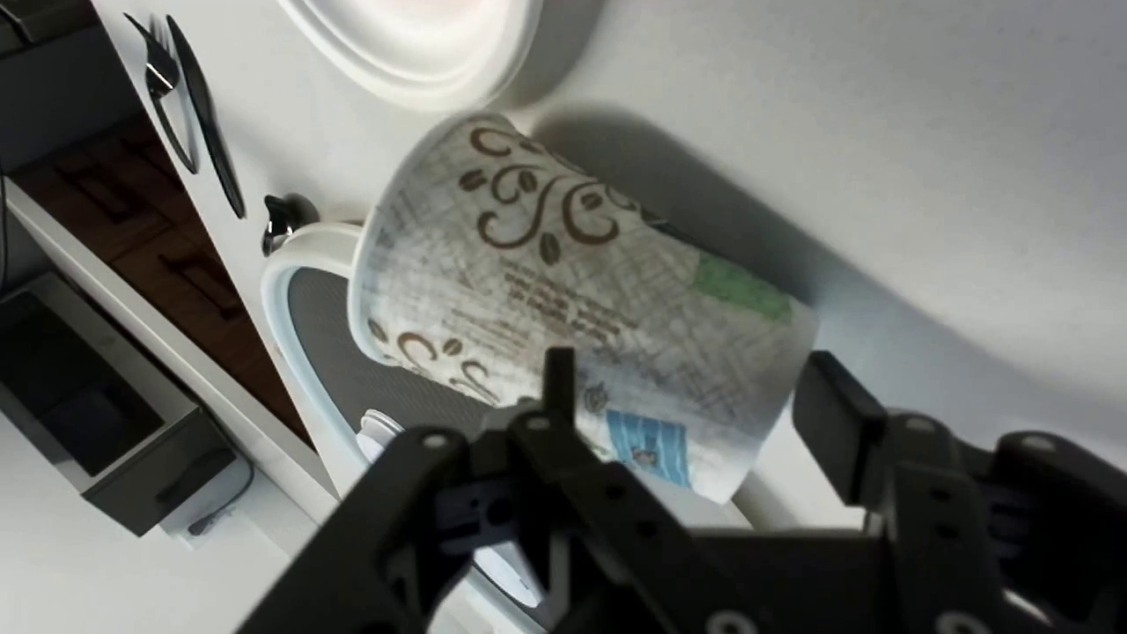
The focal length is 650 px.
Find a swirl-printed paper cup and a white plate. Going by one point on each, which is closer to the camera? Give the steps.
Swirl-printed paper cup: pixel (514, 261), depth ≈ 15.7 cm
White plate: pixel (432, 51), depth ≈ 21.8 cm
Depths: 15.7 < 21.8
Closer to the camera: swirl-printed paper cup
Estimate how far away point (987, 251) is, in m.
0.147
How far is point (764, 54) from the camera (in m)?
0.150
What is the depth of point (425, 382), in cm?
37.9
